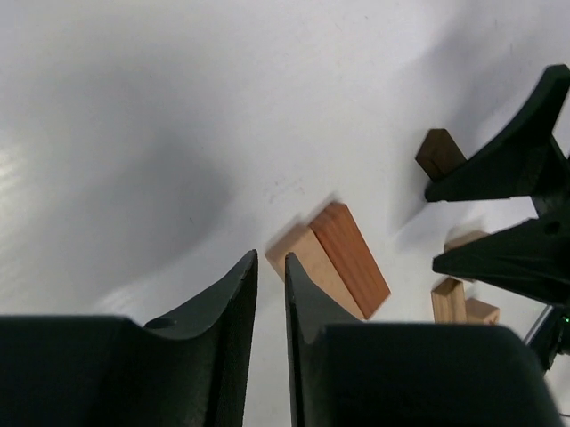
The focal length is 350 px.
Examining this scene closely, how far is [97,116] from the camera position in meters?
0.152

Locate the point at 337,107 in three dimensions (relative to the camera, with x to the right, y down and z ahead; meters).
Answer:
(0.035, -0.070, 0.224)

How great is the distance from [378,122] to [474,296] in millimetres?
237

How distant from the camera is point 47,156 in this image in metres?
0.144

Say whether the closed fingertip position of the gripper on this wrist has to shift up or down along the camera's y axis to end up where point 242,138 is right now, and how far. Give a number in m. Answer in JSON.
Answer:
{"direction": "up", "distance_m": 0.060}

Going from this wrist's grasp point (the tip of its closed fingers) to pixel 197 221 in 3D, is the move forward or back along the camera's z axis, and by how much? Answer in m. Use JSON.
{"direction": "forward", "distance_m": 0.036}

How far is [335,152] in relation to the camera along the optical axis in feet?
0.751

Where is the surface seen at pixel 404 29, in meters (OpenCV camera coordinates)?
(0.086, -0.133, 0.246)

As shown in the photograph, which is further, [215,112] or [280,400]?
[280,400]

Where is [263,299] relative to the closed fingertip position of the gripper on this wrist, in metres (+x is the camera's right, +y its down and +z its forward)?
(-0.007, 0.034, 0.067)

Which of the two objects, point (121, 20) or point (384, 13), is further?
point (384, 13)

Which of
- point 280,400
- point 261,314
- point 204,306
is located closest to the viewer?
point 204,306

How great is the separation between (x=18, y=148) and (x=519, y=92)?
1.369 feet

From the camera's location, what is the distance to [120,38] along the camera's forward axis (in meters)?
0.152

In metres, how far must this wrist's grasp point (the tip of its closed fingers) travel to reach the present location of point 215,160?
0.066

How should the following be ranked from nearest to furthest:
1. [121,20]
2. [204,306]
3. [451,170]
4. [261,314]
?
[204,306] < [121,20] < [261,314] < [451,170]

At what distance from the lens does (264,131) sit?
0.198 metres

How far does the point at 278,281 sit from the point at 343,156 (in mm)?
93

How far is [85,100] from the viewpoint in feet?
0.486

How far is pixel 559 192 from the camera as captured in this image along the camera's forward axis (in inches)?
8.98

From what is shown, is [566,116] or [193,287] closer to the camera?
[193,287]

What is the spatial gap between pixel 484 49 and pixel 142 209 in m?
0.314

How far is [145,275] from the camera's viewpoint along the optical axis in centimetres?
17.4

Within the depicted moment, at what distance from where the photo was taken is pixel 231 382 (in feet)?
0.260

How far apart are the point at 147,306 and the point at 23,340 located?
15.5 cm

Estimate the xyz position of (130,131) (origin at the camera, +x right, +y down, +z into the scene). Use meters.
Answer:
(-0.071, -0.039, 0.160)

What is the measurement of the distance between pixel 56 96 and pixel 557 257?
26.8 centimetres
